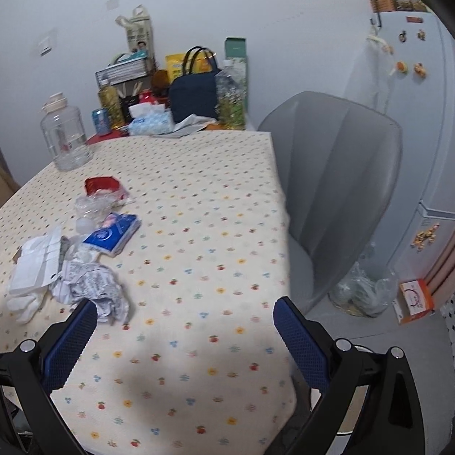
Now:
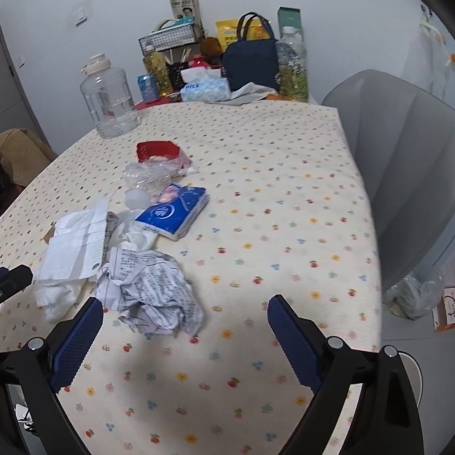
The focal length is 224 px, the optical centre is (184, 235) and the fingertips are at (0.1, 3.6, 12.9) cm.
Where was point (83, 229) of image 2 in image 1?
[43, 249]
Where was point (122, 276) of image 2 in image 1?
[70, 278]
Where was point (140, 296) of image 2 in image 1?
[83, 293]
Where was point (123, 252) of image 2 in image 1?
[71, 263]
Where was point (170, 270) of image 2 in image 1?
[104, 274]
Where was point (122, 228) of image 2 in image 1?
[73, 248]
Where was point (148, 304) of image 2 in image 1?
[89, 298]
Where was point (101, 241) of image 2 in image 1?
[57, 257]
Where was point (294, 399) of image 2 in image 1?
[206, 370]
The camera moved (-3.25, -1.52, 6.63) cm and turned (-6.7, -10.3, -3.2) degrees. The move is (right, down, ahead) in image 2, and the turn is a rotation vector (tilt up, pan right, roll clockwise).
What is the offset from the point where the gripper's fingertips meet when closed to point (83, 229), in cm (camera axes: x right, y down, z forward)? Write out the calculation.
In image 1: (43, 249)
Lens distortion: too large to triangulate
Depth ≈ 20.6 cm
Right of the camera ≈ -10.1 cm
Down from the camera ≈ -0.6 cm
From the fingertips = (right, down, depth) - fingertips = (-10.1, -0.6, 20.6) - (0.1, 3.6, 12.9) = (-10.2, -4.2, 7.7) cm
Between the fingers? no
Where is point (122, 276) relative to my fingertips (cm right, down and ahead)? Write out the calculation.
In image 1: (70, 278)
Lens distortion: too large to triangulate
Depth ≈ 15.0 cm
Right of the camera ≈ -4.3 cm
Down from the camera ≈ 2.9 cm
From the fingertips = (right, down, depth) - fingertips = (-4.3, 2.9, 15.0) - (0.1, 3.6, 12.9) = (-4.4, -0.7, 2.1) cm
Between the fingers? no
